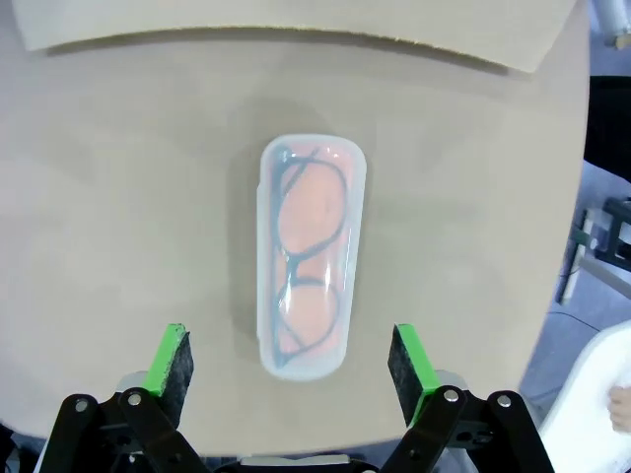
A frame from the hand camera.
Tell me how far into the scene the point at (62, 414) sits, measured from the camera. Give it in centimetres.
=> 7.4 cm
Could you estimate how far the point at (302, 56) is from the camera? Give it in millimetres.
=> 193 mm
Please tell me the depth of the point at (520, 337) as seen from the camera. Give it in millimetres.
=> 307 mm
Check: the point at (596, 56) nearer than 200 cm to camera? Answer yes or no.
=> yes
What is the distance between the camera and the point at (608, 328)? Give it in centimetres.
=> 38.6 cm
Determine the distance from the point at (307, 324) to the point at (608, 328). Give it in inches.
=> 18.1 in
